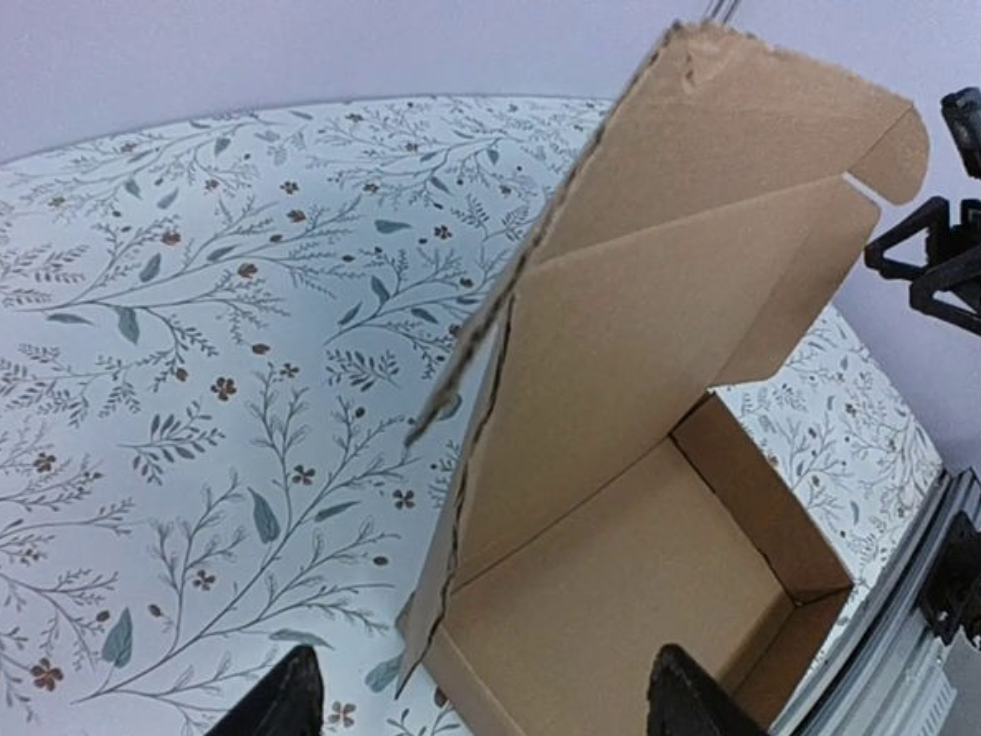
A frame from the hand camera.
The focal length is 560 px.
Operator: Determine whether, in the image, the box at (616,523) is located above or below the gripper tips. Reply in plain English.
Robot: In the image, the box at (616,523) is above the gripper tips.
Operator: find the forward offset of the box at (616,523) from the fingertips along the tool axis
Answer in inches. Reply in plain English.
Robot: 9.2 inches.
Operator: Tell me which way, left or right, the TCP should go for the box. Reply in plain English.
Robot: I'm going with right.
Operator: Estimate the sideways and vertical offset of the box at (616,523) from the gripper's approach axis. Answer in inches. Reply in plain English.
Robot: Move 3.5 inches to the right and 6.0 inches down.
